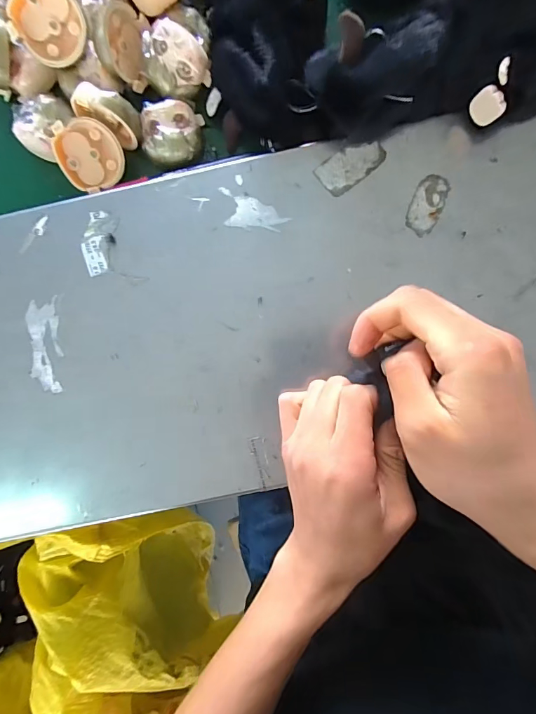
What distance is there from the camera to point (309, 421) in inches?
10.01

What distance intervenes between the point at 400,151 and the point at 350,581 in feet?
0.96

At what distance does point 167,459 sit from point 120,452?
0.117 ft

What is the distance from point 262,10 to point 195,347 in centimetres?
24.6

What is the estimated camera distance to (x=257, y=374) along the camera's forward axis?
29.1 centimetres

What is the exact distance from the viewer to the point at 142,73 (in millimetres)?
301

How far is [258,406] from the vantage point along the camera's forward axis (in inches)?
11.44

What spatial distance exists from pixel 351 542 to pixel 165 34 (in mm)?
360

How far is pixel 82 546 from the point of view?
17.20 inches

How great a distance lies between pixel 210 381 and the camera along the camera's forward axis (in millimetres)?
295

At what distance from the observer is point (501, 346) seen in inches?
7.12

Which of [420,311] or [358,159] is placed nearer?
[420,311]

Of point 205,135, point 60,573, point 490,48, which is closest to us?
point 490,48

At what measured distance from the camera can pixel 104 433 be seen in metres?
0.30

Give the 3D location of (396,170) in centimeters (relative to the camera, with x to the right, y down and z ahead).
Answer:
(9.2, -13.4, 28.2)

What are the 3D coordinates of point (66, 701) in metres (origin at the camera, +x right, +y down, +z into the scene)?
(-0.228, 0.390, 0.446)

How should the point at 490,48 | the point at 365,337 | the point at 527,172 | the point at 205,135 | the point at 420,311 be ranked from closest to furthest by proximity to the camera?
the point at 420,311, the point at 365,337, the point at 490,48, the point at 527,172, the point at 205,135

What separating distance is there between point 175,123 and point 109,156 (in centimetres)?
5.8

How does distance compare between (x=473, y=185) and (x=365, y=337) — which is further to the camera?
(x=473, y=185)

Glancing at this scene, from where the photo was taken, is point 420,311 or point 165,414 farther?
point 165,414

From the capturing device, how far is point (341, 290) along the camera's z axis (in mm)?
284

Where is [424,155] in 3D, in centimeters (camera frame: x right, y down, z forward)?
(11.1, -14.3, 28.1)

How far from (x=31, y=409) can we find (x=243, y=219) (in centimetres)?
21.5
